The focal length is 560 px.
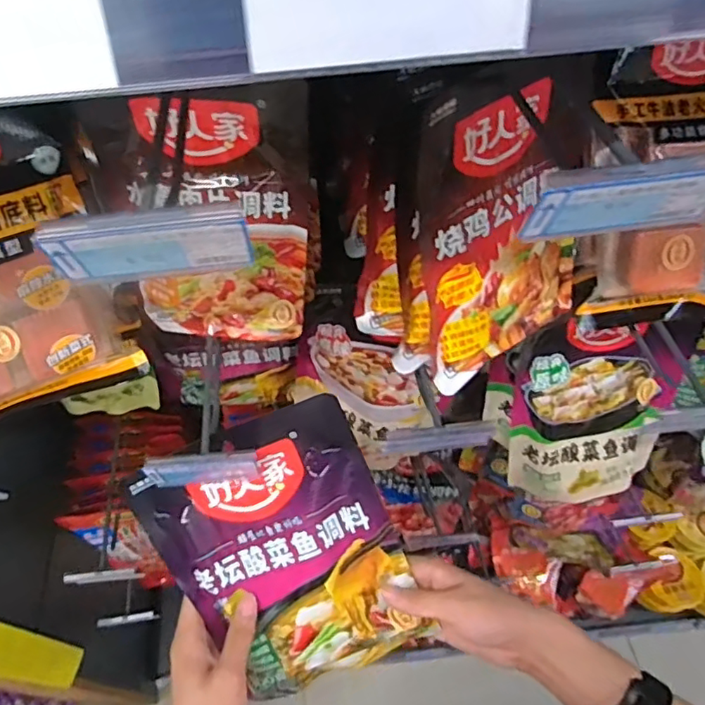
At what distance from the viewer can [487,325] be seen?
1.493ft

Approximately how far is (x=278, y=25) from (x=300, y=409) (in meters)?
0.325

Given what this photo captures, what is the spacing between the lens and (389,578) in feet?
1.675

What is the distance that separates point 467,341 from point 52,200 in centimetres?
34.1

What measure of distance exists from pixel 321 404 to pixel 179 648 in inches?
8.63

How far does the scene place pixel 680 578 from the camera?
138.3 cm

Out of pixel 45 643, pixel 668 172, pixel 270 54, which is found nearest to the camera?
pixel 270 54

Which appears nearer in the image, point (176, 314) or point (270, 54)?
point (270, 54)

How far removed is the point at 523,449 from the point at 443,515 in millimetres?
307

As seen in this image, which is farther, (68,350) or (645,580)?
(645,580)

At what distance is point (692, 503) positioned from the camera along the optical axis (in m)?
1.470

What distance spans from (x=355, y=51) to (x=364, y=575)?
0.434 meters

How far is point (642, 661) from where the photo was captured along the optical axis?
1.540 m

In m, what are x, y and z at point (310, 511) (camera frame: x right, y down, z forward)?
(-0.039, 0.122, 0.477)

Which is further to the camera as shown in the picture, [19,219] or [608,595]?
[608,595]

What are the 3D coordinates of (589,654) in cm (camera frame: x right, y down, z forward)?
(17.7, 22.6, 49.9)

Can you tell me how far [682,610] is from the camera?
1383 millimetres

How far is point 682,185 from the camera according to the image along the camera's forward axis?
0.796 feet

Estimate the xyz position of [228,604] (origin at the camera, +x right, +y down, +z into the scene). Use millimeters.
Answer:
(-107, 201, 488)

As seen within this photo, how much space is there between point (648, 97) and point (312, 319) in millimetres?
356

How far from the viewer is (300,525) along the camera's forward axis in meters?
0.477

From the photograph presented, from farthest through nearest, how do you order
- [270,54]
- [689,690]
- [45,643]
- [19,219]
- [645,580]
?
[689,690] → [645,580] → [45,643] → [19,219] → [270,54]

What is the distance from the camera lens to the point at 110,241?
214 mm
